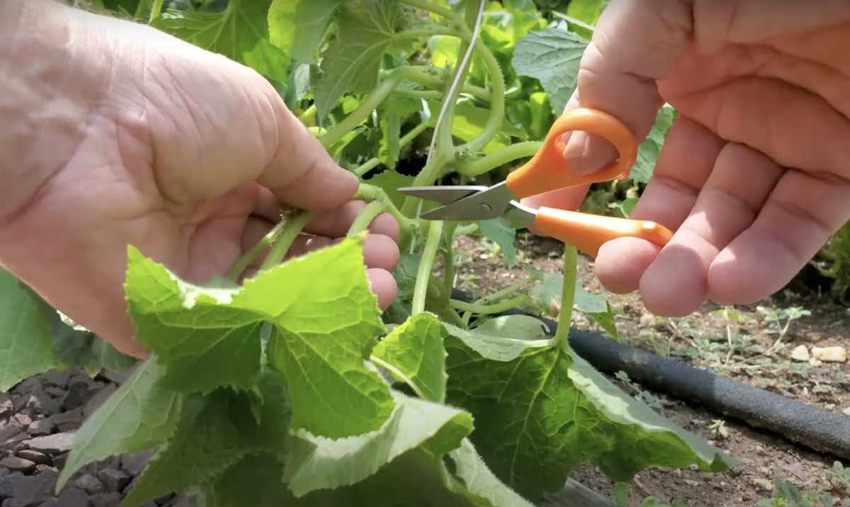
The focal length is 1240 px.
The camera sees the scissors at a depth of 0.578 metres.
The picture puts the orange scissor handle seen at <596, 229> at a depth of 0.556 metres.
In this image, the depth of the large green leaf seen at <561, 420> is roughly 0.576 metres.
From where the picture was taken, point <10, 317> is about 0.637 metres away.
